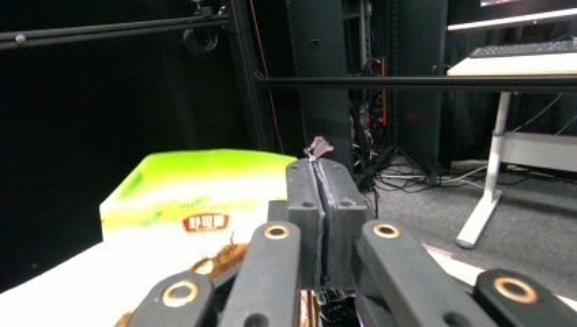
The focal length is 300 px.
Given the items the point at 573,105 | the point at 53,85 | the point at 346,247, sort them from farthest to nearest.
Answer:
the point at 573,105, the point at 53,85, the point at 346,247

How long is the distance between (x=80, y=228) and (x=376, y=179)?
1.537m

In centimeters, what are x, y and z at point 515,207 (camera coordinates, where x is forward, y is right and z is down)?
(141.8, 109.8, 21.5)

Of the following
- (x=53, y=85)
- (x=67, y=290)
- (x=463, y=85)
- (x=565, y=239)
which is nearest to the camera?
(x=67, y=290)

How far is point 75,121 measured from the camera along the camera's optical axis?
3.322ft

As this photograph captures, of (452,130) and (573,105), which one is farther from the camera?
(452,130)

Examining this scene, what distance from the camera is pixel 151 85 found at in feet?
3.864

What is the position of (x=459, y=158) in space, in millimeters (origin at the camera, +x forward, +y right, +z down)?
(1844, 1073, -29)

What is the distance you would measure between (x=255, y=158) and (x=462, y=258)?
1.243 metres

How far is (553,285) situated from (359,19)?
1.507 meters

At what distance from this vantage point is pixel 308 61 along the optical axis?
1496 mm

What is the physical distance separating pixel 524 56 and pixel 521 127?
0.604 metres

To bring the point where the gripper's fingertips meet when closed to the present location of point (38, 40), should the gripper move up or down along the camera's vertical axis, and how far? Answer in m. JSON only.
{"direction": "up", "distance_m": 0.375}

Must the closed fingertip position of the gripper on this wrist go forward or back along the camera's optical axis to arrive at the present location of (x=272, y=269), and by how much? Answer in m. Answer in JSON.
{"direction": "back", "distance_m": 0.054}

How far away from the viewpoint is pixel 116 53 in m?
1.066

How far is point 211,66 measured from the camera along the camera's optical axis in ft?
4.459

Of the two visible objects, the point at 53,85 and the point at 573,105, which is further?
the point at 573,105

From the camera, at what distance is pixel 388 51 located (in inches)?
69.02

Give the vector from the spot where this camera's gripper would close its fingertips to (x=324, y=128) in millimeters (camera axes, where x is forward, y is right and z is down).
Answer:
(1473, 187, -191)

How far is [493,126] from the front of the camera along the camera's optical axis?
5.532 feet

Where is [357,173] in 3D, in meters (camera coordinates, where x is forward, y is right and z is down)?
(1.717, 0.401, 0.060)

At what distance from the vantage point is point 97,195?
110.4cm

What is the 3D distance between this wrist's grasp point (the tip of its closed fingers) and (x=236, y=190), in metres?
0.157

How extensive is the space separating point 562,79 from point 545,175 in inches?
46.31

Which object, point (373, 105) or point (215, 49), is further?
point (373, 105)

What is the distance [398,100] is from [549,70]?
1.080m

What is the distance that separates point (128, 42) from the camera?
3.573 ft
